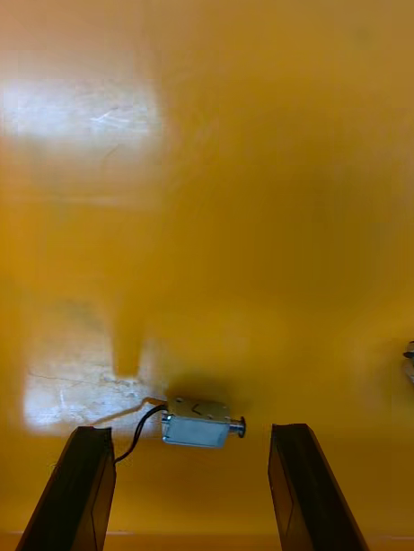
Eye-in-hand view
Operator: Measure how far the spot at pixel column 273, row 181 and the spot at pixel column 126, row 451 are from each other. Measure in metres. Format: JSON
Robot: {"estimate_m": 0.108}
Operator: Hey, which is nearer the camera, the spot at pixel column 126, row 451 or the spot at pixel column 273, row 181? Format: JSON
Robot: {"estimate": "spot at pixel column 273, row 181"}
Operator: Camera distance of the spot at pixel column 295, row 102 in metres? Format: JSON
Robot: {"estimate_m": 0.094}
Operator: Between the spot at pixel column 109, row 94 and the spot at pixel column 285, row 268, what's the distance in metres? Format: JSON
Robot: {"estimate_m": 0.070}
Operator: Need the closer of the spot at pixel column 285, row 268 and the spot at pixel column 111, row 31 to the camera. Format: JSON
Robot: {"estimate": "spot at pixel column 111, row 31"}
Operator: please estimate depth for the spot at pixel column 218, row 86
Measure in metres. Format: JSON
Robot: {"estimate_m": 0.092}
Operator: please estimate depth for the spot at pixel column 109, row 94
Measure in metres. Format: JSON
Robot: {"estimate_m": 0.091}
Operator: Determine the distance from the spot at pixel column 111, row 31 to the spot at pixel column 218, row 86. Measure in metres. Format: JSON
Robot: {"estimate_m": 0.030}
